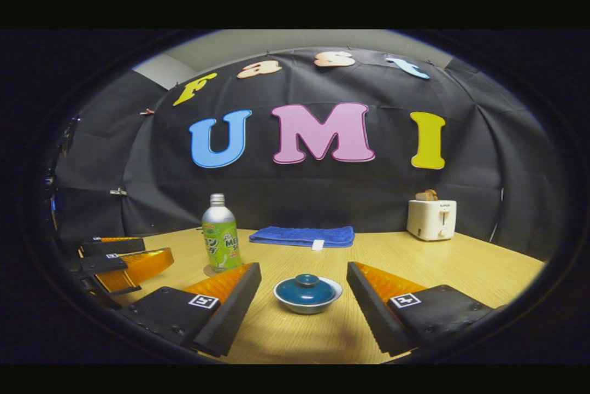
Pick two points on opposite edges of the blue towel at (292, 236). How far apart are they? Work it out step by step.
Actual size ~ 36.8 cm
Endpoints: (249, 237), (354, 236)
Size in the image = sqrt((354 - 249)**2 + (237 - 236)**2) = 105 px
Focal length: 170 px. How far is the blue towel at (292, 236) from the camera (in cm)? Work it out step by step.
Distance = focal length * actual size / size in the image = 170 * 36.8 / 105 = 59.6 cm
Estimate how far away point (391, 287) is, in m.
0.09
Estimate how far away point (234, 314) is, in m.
0.07
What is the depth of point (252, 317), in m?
0.17
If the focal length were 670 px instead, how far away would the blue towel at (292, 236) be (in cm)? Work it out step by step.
Distance = focal length * actual size / size in the image = 670 * 36.8 / 105 = 234.8 cm
